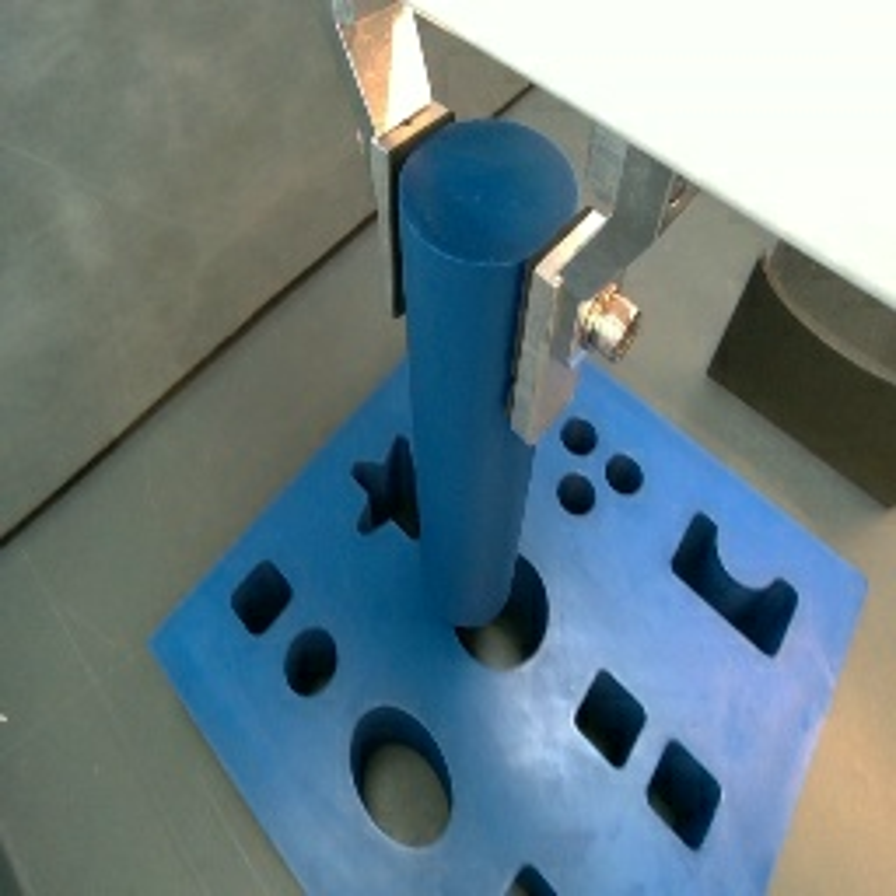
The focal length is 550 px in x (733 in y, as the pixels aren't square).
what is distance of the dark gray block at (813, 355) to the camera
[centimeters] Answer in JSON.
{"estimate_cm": 31.2}

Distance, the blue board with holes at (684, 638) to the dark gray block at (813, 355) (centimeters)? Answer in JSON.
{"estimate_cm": 16.7}

